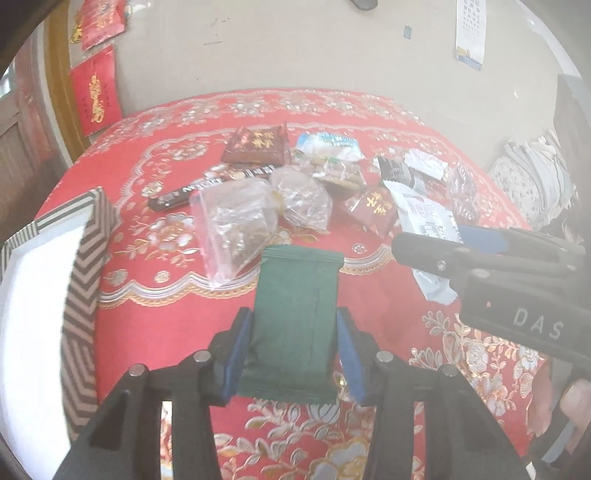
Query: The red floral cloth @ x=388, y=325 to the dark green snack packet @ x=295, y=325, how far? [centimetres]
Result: 6.8
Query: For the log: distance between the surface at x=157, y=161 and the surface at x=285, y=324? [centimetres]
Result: 27.2
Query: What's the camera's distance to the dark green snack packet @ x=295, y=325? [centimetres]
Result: 11.3
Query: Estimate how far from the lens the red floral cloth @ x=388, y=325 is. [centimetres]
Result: 13.6
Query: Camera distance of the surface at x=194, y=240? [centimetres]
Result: 16.9
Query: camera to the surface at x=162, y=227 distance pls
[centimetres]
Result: 17.6
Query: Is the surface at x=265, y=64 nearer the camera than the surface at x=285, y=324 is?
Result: No
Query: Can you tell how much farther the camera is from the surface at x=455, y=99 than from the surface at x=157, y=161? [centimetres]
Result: 30.2
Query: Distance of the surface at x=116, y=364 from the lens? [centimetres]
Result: 10.3
